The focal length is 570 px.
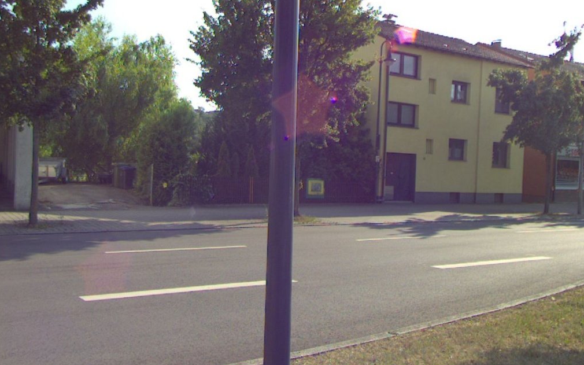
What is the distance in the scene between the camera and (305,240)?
1228 centimetres

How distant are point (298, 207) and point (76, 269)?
1330 centimetres

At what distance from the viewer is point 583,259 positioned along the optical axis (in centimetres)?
1075

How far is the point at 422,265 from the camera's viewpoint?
31.3ft

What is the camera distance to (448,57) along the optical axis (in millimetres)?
28454

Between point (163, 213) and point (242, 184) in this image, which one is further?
point (242, 184)

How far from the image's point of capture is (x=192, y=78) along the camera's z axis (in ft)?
57.6

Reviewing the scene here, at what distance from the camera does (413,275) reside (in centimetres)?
832

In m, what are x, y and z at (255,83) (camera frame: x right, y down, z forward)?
(-1.08, -2.82, 16.70)

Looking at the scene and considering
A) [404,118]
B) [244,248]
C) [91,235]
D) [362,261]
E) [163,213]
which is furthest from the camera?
[404,118]

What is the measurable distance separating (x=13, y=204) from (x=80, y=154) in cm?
1146

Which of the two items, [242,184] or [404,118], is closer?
[242,184]

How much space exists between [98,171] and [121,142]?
177cm

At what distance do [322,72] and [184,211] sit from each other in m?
5.99

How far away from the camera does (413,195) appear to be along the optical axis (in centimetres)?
2748

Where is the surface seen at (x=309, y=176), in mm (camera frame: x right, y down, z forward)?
(669, -268, 23863)

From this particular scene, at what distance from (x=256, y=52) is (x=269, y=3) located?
48.3 feet

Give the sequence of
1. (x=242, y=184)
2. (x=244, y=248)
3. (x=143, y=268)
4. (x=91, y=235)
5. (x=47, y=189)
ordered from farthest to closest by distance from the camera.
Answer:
(x=242, y=184) > (x=47, y=189) > (x=91, y=235) > (x=244, y=248) > (x=143, y=268)

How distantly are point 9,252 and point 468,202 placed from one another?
22324mm

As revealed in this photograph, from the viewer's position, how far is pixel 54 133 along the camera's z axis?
87.0 ft

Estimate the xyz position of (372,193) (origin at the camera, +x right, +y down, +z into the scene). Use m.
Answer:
(3.55, 0.48, 26.03)

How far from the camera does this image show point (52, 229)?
12823 mm

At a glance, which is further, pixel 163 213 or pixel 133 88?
pixel 133 88
